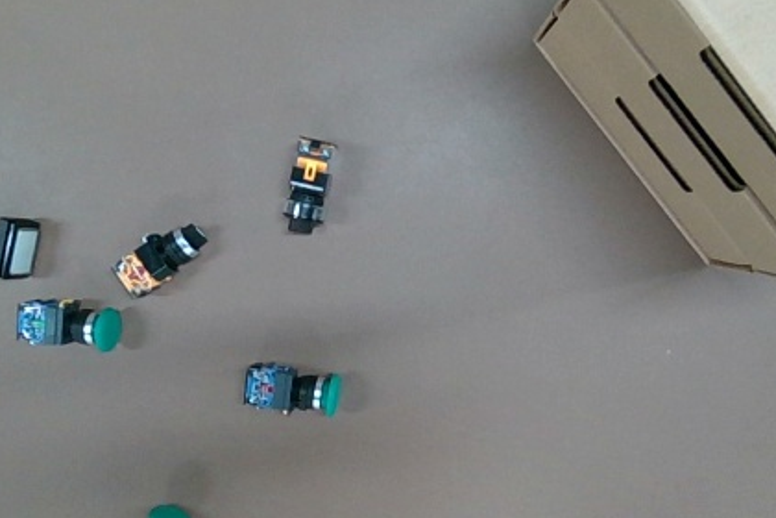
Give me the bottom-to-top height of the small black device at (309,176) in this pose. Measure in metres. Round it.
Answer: 0.03 m
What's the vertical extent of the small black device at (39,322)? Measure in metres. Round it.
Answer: 0.03 m
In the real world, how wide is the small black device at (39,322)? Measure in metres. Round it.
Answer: 0.04 m
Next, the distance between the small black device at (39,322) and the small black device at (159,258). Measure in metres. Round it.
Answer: 0.12 m
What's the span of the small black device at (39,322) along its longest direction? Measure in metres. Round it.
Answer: 0.08 m
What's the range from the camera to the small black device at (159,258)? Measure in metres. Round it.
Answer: 0.59 m
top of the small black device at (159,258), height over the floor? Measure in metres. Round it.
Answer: 0.03 m
